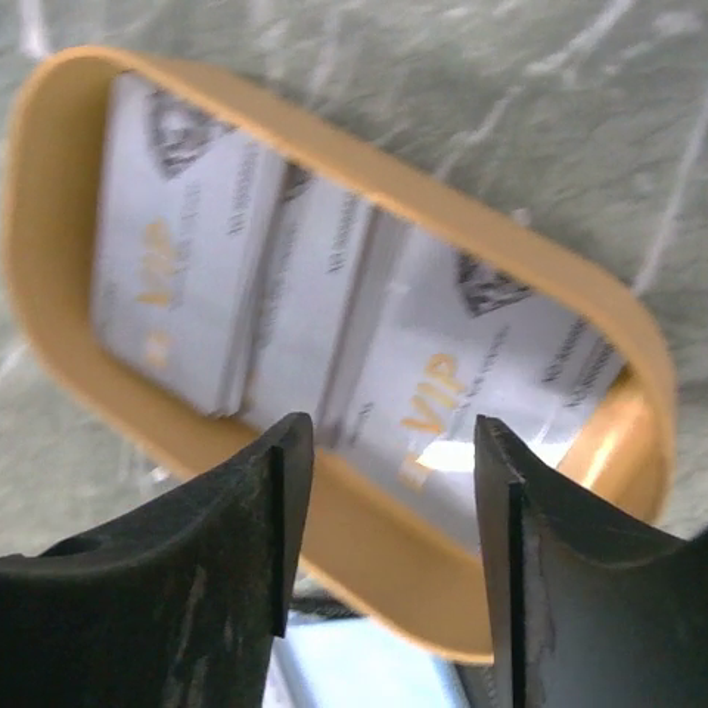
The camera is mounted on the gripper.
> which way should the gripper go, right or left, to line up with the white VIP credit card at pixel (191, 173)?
left
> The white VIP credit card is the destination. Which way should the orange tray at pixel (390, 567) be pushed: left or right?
left
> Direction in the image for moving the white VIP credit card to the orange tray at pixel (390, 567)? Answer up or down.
down
